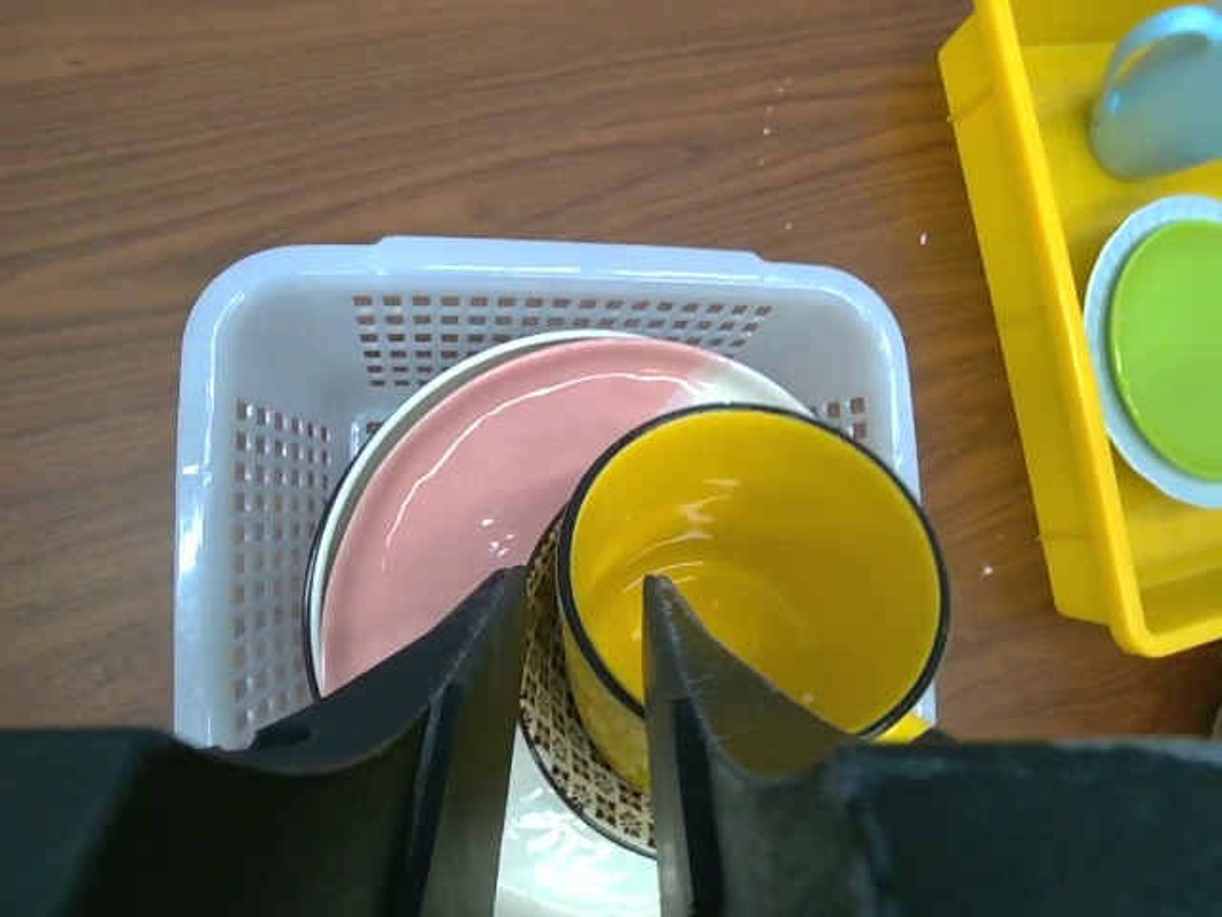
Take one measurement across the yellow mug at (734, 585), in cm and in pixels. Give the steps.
True size ≈ 8.6 cm
Edge pixels: (561, 617), (938, 548)
Size in pixels = √((938 - 561)² + (617 - 548)²) = 383 px
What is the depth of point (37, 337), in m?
0.319
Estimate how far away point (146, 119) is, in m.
0.336
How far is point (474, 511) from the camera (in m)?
0.253
